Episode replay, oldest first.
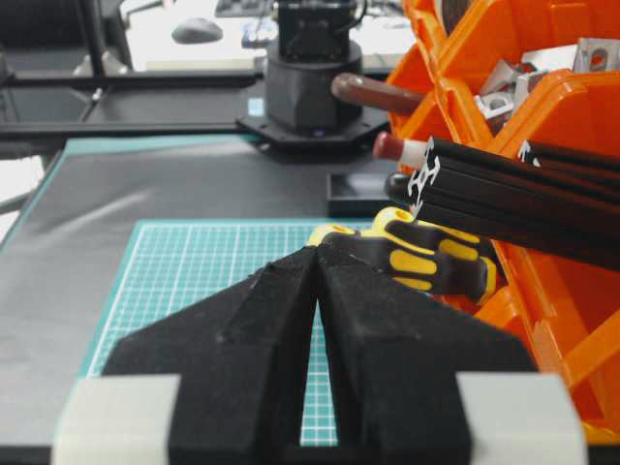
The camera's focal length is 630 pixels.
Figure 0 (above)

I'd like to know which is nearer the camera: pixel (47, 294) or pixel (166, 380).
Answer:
pixel (166, 380)
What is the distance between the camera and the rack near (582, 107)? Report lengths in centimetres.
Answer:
around 20.6 cm
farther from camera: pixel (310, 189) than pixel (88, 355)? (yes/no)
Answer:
yes
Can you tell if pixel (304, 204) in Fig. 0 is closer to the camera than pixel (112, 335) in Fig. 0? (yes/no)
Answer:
no
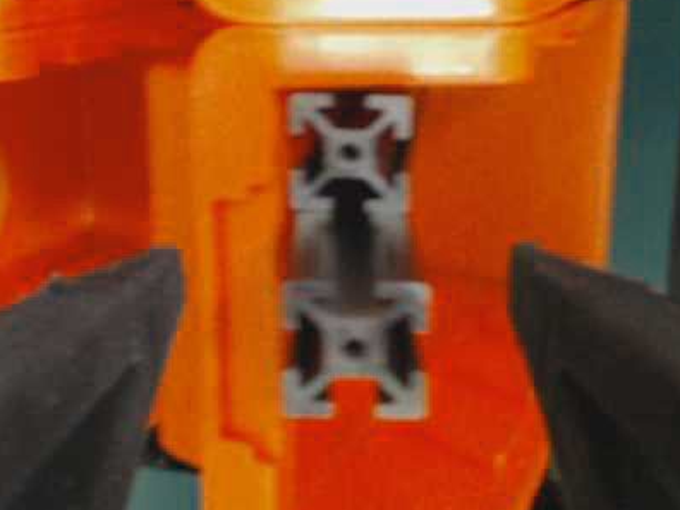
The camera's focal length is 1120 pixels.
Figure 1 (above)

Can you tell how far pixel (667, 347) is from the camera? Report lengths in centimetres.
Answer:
around 10.5 cm
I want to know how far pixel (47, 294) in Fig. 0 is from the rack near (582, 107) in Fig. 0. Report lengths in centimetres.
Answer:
around 49.6 cm
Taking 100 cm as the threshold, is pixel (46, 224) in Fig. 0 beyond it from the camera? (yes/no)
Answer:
no
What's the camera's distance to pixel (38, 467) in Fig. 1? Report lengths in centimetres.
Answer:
around 10.1 cm
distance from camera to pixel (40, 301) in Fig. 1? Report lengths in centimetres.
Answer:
around 12.2 cm
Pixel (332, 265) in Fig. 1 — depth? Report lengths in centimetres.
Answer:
around 16.4 cm
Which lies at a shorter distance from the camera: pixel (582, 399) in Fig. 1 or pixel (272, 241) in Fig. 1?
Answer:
pixel (582, 399) in Fig. 1
